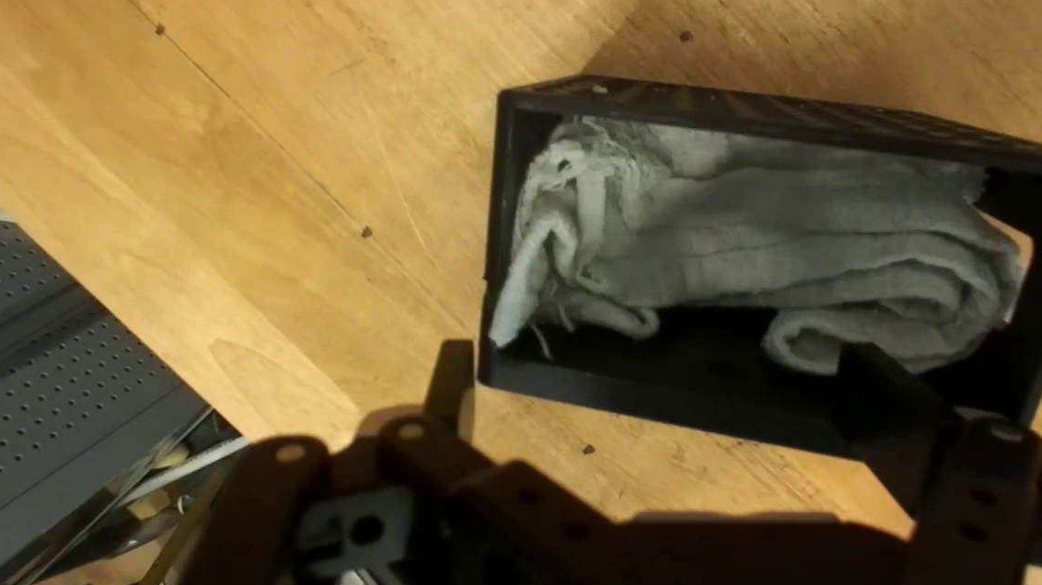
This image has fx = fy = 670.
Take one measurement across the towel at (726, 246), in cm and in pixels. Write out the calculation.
Real size ≈ 13.2 cm
Opposite edges: (513, 229), (1024, 272)
Apparent size = √((1024 - 513)² + (272 - 229)²) = 513 px
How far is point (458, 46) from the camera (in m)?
0.292
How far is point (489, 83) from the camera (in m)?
0.294
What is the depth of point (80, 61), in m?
0.335
